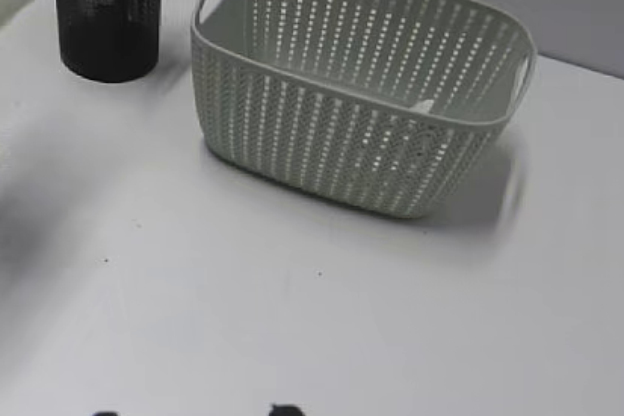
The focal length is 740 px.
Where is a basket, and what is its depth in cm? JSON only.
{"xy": [343, 53], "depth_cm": 54.9}
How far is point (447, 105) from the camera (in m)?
0.54
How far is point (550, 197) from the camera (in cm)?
51.2
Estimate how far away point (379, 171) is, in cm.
45.0
